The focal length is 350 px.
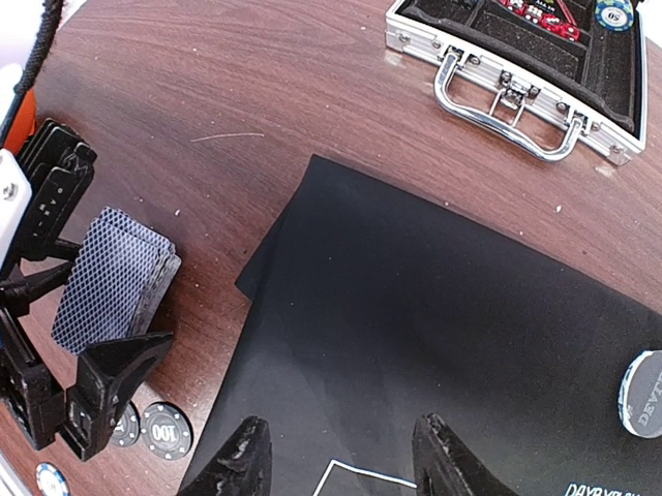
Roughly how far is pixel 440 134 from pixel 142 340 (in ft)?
0.707

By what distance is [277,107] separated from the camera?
0.229 m

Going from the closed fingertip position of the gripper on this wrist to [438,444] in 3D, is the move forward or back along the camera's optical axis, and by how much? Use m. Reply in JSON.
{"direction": "back", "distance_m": 0.018}

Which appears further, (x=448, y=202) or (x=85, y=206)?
(x=85, y=206)

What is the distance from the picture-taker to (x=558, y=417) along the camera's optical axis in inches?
6.42

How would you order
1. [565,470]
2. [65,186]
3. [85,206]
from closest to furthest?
[65,186]
[565,470]
[85,206]

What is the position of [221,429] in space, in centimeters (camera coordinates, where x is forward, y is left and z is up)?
(17.3, 6.4, -10.4)

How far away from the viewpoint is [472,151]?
0.211 m

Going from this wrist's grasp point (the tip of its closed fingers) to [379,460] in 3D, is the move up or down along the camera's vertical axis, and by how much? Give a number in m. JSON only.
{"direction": "down", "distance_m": 0.063}

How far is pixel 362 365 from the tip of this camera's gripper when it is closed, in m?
0.086

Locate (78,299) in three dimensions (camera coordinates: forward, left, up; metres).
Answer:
(0.172, 0.157, -0.033)

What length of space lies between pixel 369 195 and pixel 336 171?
0.023 metres

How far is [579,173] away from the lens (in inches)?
7.98

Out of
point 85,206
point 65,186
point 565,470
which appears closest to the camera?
point 65,186

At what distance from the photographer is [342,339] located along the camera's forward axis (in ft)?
0.589

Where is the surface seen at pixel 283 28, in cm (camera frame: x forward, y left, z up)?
(25.1, 4.3, 17.9)

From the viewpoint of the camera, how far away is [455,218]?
19.0 cm

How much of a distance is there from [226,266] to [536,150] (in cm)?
21.1

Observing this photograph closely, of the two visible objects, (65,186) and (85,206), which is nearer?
(65,186)

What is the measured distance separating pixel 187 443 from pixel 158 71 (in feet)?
0.942

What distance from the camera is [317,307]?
0.182 m

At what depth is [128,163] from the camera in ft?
0.752

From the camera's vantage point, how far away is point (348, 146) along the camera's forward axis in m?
0.218

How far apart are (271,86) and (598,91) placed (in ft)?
0.814

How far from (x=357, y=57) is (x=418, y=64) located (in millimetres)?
46

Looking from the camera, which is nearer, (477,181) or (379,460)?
(379,460)

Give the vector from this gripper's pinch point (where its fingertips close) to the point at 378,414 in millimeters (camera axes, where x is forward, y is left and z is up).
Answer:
(79, -21, -36)
